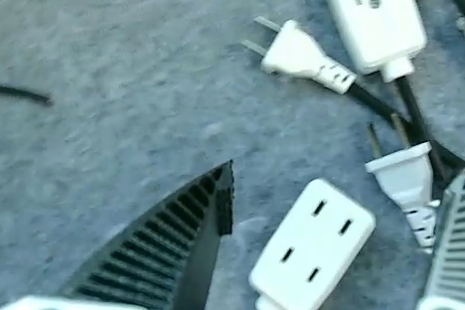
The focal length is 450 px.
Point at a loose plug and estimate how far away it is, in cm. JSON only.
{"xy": [300, 58], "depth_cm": 19.8}
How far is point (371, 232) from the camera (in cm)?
17.2
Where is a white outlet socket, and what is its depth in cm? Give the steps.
Location: (312, 250)
Endpoints: (273, 235), (339, 280)
Size in the image = √((339 - 273)² + (280 - 235)²) = 80 px
Physical size ≈ 2.9 cm
Depth = focal length · physical size / size in the image = 450 · 2.9 / 80 = 16.3 cm
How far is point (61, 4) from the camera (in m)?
0.243
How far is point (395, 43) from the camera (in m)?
0.185
